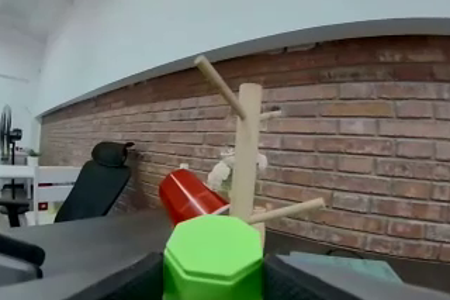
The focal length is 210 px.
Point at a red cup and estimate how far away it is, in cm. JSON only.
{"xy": [184, 196], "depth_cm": 21.1}
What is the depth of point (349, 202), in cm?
58.4
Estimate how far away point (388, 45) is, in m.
0.517
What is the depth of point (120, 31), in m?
1.302
